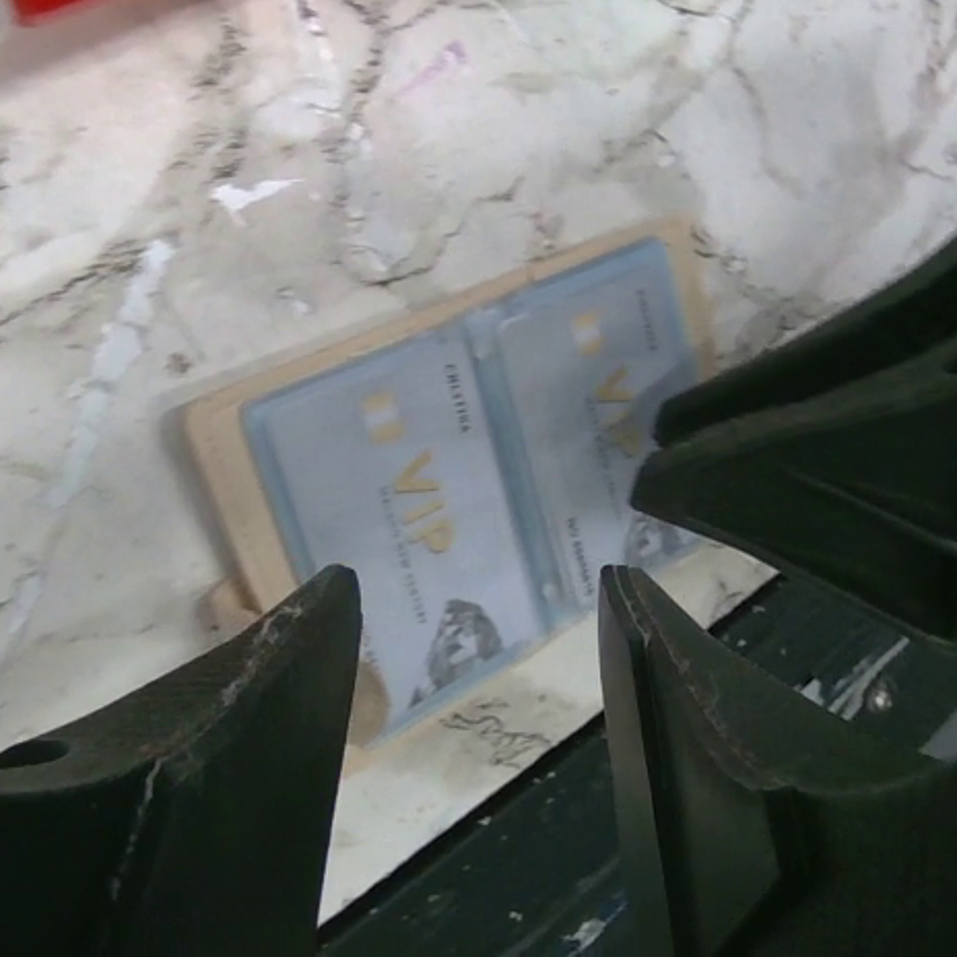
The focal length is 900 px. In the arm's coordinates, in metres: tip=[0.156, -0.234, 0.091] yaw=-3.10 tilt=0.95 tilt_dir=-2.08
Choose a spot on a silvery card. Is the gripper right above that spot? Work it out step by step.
Silvery card: at (368, 436)
Going straight down, the gripper lands at: (297, 523)
Gap right in the picture ≈ 0.018 m
Gap up in the picture ≈ 0.020 m
Picture right, in the arm's axes = (cos(yaw), sin(yaw)) = (cos(-3.10), sin(-3.10)) = (-0.999, -0.042)
Picture up, in the arm's axes = (-sin(yaw), cos(yaw)) = (0.042, -0.999)
Move = gap right × picture right + gap up × picture up = 0.018 × (-0.999, -0.042) + 0.020 × (0.042, -0.999) = (-0.017, -0.021) m
New position = tip + move = (0.156, -0.234) + (-0.017, -0.021) = (0.139, -0.255) m
Distance to move = √((-0.017)² + (-0.021)²) = 0.027 m
Lined up (within 0.02 m)? 0.027 ≥ 0.02, so no
